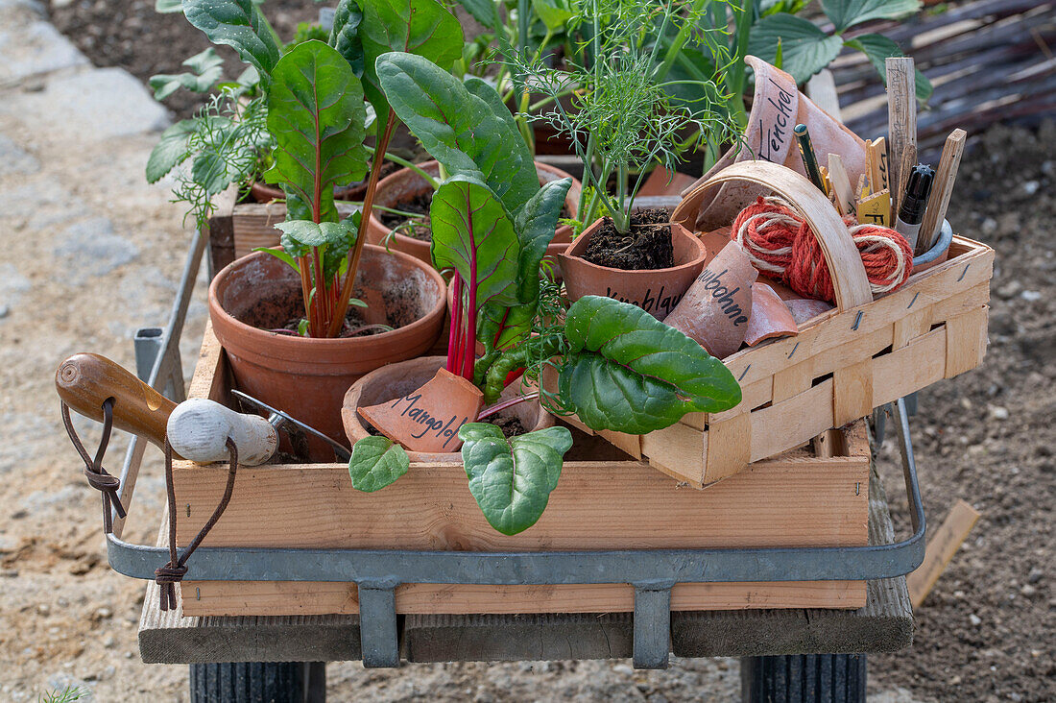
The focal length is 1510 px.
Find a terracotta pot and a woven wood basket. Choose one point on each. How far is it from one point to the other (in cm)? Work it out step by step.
Terracotta pot: at (319, 359), depth ≈ 96.3 cm
Woven wood basket: at (828, 348), depth ≈ 86.3 cm
Gap across the image ≈ 30.4 cm
Depth gap = 96.3 - 86.3 = 10.0 cm
Total distance = sqrt(gap across the image^2 + depth gap^2) = sqrt(30.4^2 + 10.0^2) = 32.0 cm
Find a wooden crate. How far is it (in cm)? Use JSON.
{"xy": [564, 524], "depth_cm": 88.4}
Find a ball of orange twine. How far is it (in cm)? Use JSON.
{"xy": [804, 254], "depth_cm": 88.8}
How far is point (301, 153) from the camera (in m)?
0.94
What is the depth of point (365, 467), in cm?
83.7
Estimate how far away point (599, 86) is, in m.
0.90
